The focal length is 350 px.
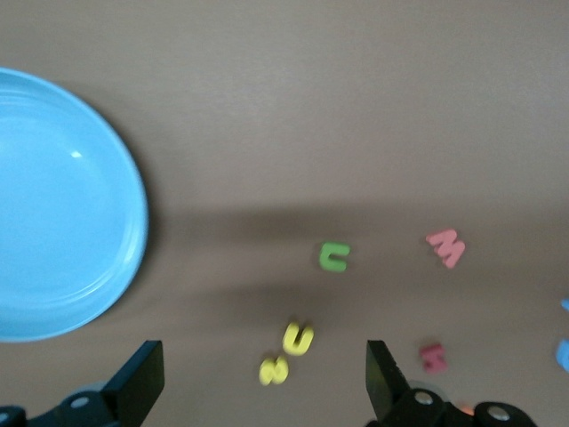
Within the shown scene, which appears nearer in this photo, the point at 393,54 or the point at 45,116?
the point at 45,116

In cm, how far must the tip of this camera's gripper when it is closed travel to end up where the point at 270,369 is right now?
16.3

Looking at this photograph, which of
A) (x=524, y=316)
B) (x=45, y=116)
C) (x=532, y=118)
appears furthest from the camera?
(x=524, y=316)

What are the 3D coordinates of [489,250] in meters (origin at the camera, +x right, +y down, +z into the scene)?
(0.187, 0.031, 0.317)

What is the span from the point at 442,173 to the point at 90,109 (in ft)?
0.92

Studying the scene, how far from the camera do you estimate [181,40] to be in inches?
10.26

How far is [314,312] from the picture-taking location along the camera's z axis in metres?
0.31

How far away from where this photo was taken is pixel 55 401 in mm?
301

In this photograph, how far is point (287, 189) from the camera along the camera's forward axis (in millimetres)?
289

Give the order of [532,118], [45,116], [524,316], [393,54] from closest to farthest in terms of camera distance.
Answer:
1. [45,116]
2. [393,54]
3. [532,118]
4. [524,316]

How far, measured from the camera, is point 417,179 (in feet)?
0.98

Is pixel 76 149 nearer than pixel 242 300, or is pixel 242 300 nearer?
pixel 76 149

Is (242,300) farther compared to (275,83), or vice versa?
(242,300)

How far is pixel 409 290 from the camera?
1.038 ft

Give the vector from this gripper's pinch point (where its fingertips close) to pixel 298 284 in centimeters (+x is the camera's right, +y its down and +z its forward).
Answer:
(2.0, -0.3, 14.0)

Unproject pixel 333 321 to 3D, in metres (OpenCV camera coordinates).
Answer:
(0.043, 0.095, 0.314)

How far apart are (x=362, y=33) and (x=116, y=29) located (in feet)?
0.62

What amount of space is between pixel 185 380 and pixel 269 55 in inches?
11.34

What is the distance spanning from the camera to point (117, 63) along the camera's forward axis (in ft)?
0.85

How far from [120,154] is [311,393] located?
0.27 m

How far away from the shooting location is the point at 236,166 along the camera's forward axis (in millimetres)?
281

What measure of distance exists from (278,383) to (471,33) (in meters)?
0.35

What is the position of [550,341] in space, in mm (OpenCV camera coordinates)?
(263, 124, 341)

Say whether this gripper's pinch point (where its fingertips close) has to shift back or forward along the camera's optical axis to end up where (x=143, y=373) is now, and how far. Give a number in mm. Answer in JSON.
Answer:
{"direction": "back", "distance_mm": 35}

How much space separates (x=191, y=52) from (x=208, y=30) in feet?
0.07

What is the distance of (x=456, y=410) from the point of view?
106mm

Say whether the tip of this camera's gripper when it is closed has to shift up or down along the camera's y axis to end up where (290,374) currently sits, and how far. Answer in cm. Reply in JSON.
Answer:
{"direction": "down", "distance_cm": 8.4}
